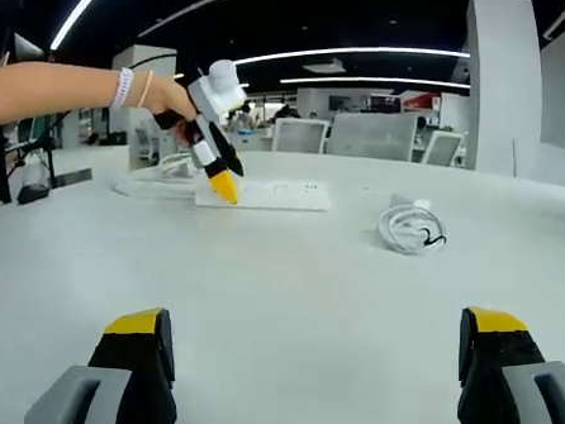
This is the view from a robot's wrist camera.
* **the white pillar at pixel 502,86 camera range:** 1.61 m
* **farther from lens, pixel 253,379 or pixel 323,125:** Pixel 323,125
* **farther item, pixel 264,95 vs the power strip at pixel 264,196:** Pixel 264,95
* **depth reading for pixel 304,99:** 4.66 m
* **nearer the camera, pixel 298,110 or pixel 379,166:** Pixel 379,166
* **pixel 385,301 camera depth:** 0.18 m
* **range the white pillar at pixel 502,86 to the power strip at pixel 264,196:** 2.59 m
